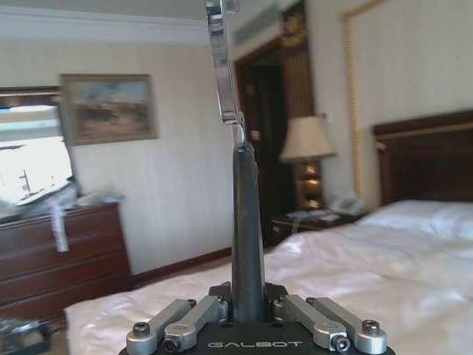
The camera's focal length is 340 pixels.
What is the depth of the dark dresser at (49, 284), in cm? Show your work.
Real span ≈ 84.8 cm
Opposite edges: (31, 219), (60, 324)
Span in pixels = √((60 - 31)² + (324 - 219)²) = 109 px
Depth = focal length · real span / span in pixels = 340 · 84.8 / 109 = 264.5 cm
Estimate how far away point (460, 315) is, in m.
0.936
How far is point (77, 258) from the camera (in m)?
2.690
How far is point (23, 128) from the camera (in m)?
2.826
